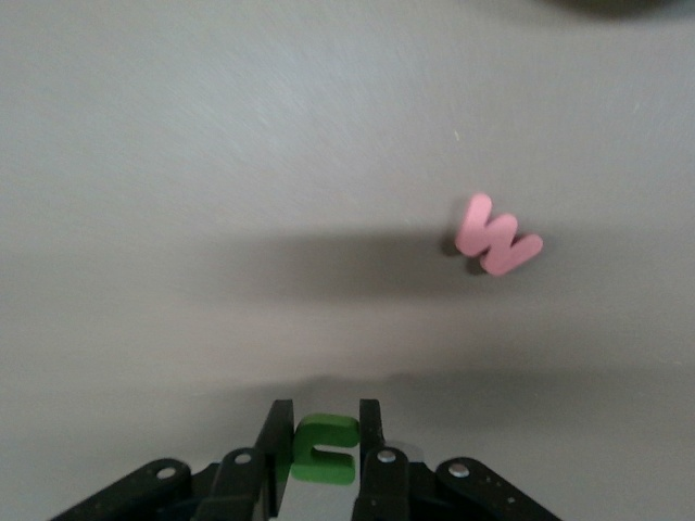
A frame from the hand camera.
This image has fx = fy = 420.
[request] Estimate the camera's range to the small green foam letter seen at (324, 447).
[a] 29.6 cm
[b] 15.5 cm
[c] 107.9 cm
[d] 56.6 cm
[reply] [b]
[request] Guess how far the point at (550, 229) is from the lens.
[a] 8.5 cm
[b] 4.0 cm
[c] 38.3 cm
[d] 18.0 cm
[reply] [d]
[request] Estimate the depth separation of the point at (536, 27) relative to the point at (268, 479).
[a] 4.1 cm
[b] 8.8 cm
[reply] [a]
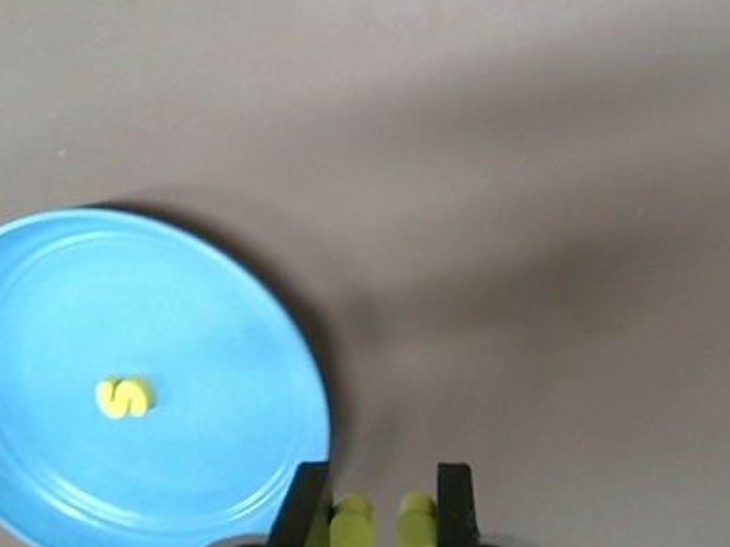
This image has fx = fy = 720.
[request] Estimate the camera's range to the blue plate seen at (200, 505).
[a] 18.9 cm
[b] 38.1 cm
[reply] [b]
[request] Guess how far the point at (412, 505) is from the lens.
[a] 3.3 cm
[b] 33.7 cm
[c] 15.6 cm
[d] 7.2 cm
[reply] [c]
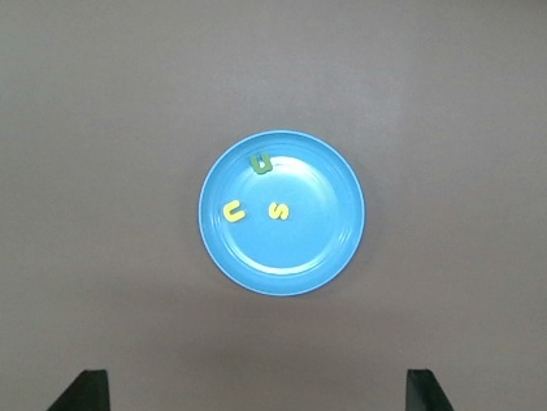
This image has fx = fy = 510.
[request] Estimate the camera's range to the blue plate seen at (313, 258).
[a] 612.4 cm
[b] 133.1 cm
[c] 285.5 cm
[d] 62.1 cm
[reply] [d]
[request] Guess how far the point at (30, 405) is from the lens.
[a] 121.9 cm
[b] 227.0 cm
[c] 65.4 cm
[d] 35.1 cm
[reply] [c]
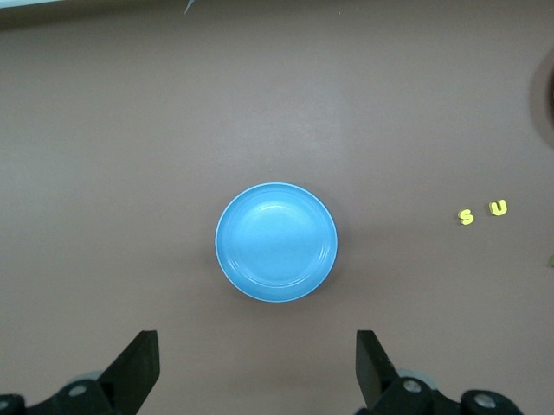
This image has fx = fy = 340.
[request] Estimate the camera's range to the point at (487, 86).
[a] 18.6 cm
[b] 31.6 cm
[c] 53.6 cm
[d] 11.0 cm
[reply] [c]
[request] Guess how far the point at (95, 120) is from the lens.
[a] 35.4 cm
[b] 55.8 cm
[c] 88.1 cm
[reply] [b]
